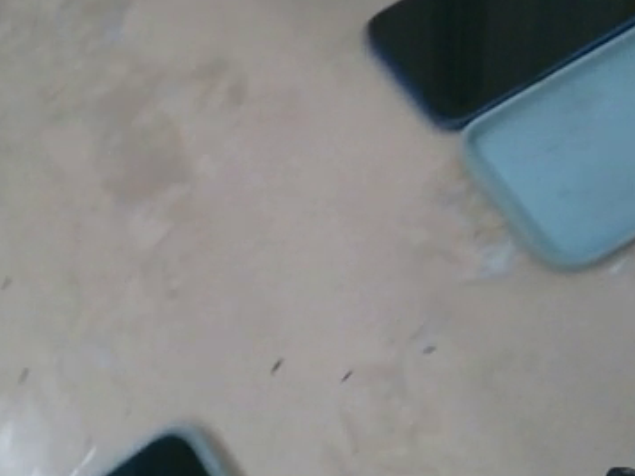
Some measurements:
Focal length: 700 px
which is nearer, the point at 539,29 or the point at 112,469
The point at 112,469

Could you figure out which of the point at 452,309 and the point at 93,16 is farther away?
The point at 93,16

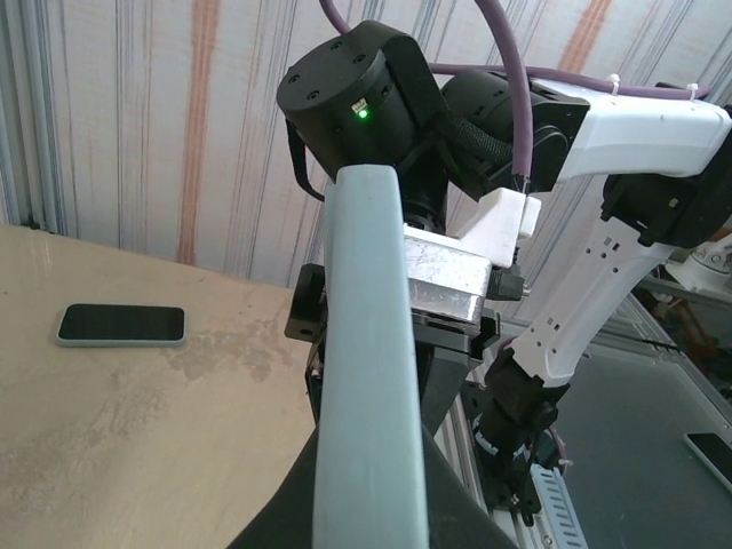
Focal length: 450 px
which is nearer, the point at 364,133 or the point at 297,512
The point at 297,512

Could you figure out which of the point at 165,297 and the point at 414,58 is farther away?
The point at 165,297

